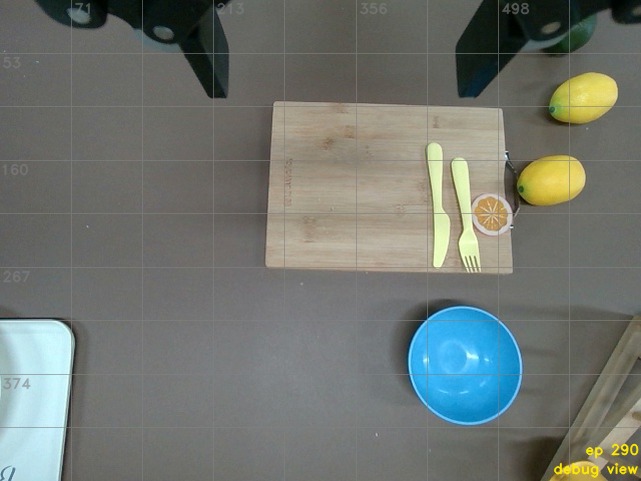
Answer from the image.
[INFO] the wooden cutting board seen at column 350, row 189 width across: 12.8 inches.
